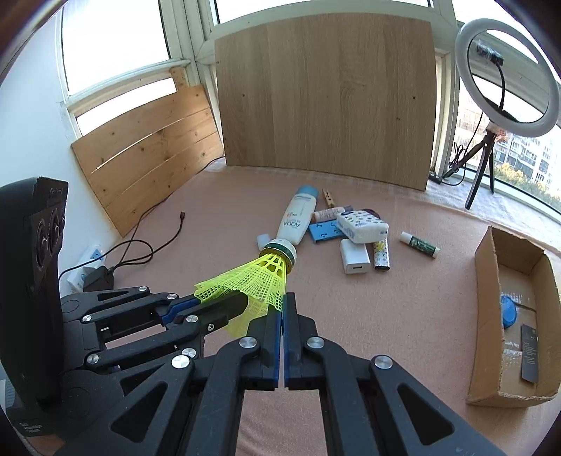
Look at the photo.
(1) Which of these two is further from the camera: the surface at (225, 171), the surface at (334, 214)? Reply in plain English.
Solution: Measured from the camera, the farther of the surface at (225, 171) and the surface at (334, 214) is the surface at (225, 171).
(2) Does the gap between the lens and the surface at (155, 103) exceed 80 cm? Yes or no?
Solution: no
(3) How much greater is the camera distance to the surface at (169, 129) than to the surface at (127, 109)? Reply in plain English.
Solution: From the viewpoint, the surface at (169, 129) is farther than the surface at (127, 109) by approximately 12.1 cm.
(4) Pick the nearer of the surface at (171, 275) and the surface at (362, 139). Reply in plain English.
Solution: Of the surface at (362, 139) and the surface at (171, 275), the one nearer the lens is the surface at (171, 275).
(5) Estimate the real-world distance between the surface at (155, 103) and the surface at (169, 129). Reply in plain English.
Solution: From the surface at (155, 103) to the surface at (169, 129) it is 9.1 cm.
